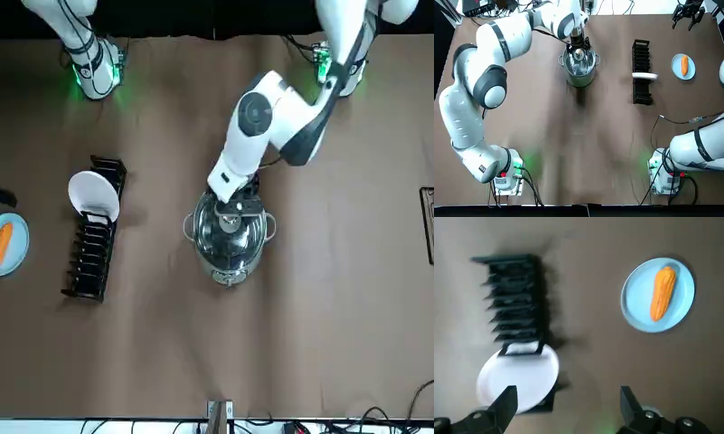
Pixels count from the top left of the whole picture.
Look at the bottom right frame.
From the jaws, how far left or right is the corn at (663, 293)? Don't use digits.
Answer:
Twenty centimetres to the right.
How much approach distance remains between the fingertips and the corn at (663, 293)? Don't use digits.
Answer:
Twenty-seven centimetres.
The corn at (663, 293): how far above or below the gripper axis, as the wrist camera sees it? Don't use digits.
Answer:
Ten centimetres up.
